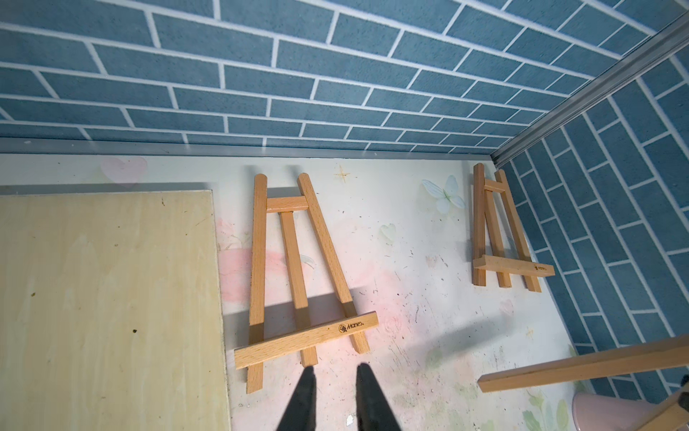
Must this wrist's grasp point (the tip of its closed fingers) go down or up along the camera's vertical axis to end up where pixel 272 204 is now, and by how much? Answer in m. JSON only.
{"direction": "up", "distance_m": 0.087}

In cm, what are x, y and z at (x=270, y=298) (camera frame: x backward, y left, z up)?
(-35.2, 9.6, -9.3)

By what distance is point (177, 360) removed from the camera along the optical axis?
28.1 cm

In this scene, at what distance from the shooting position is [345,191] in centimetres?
45.7

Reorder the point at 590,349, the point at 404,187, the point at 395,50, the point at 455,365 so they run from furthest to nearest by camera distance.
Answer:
the point at 590,349 → the point at 404,187 → the point at 455,365 → the point at 395,50

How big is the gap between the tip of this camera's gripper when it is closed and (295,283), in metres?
0.273

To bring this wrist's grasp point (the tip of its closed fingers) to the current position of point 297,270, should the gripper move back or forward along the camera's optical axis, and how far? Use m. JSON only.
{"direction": "forward", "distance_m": 0.271}

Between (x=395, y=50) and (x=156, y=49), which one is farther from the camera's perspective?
(x=395, y=50)

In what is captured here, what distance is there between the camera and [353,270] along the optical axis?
0.411 metres

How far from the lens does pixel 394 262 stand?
1.459 ft

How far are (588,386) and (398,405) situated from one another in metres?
0.512

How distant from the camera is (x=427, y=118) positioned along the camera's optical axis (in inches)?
18.80

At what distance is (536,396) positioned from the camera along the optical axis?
465 mm

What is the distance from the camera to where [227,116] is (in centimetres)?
36.8

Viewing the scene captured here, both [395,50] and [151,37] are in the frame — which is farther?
[395,50]

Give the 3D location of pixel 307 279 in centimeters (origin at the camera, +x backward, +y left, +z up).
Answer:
(-38.0, 4.6, -7.2)

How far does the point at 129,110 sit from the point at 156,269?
20.5 centimetres

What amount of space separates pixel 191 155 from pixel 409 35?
1.176ft

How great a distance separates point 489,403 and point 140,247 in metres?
0.592

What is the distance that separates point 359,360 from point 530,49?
523 millimetres

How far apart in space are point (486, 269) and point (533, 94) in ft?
1.130

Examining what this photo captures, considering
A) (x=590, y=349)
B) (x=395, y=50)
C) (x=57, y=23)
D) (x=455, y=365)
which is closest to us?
(x=57, y=23)

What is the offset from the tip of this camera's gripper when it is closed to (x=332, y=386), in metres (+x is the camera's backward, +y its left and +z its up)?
(-0.246, 0.006, -0.155)

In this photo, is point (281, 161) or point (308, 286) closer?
point (308, 286)

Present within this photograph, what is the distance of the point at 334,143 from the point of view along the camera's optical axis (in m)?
0.481

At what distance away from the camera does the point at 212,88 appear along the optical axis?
0.321 metres

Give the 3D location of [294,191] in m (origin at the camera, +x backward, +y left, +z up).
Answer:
(-0.420, 0.074, 0.063)
